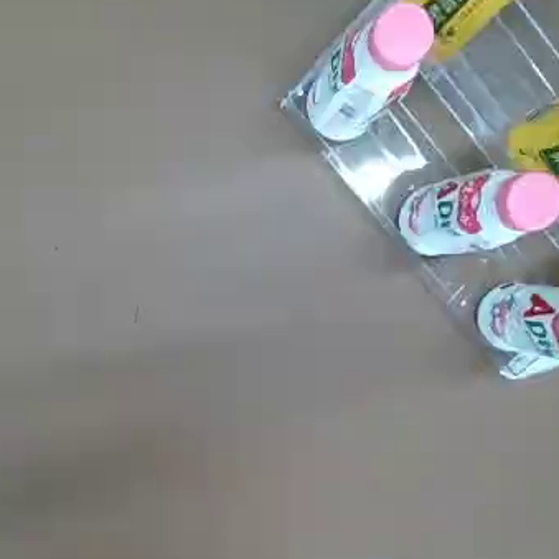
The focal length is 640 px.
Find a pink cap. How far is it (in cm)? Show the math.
Position in the image: (401, 37)
Edges: (379, 14), (422, 57)
Size in pixels = sqrt((422 - 379)^2 + (57 - 14)^2) = 61 px
Actual size ≈ 3.9 cm
Depth = focal length * actual size / size in pixels = 640 * 3.9 / 61 = 40.9 cm
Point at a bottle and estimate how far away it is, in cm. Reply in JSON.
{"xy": [371, 66], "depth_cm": 42.7}
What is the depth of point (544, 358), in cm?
58.8
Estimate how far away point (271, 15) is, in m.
0.587
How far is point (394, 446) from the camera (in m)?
0.643
